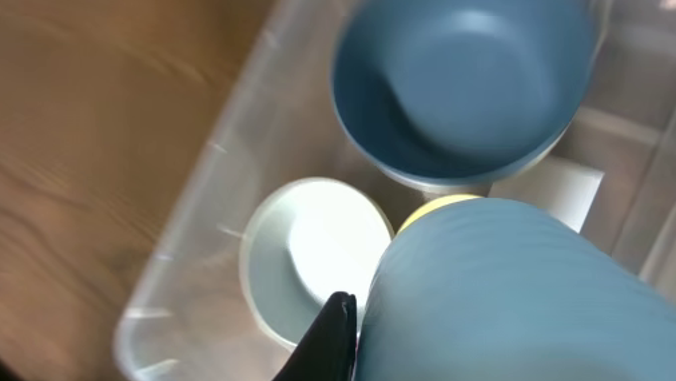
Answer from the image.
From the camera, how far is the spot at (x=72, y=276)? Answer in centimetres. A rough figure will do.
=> approx. 50 centimetres
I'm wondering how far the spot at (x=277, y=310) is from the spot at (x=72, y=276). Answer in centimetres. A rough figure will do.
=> approx. 30 centimetres
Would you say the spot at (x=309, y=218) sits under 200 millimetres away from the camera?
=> no
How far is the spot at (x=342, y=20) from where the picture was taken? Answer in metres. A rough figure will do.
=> approx. 0.32 metres
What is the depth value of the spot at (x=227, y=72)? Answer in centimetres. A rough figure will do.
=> approx. 46 centimetres
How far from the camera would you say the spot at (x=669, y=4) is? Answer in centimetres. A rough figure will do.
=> approx. 31 centimetres
